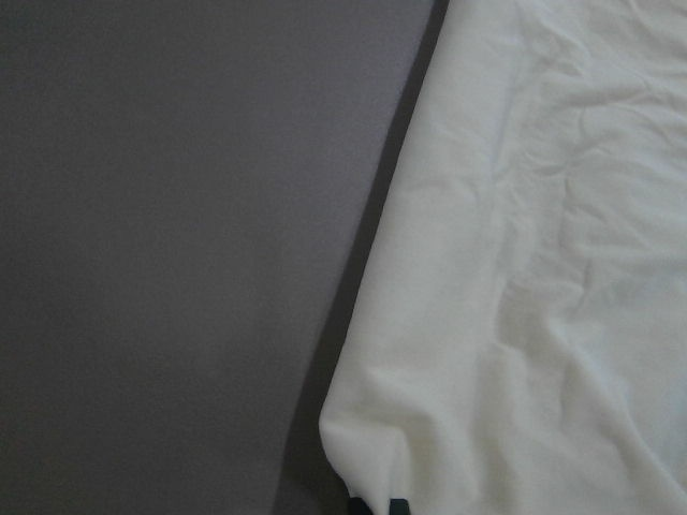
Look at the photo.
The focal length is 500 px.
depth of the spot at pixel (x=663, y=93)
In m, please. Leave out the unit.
0.251

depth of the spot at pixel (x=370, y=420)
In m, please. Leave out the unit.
0.155

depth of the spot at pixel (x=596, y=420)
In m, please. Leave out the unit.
0.191

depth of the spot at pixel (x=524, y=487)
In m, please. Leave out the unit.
0.174

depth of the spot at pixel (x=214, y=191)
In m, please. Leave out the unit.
0.171

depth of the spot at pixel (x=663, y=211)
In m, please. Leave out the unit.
0.228

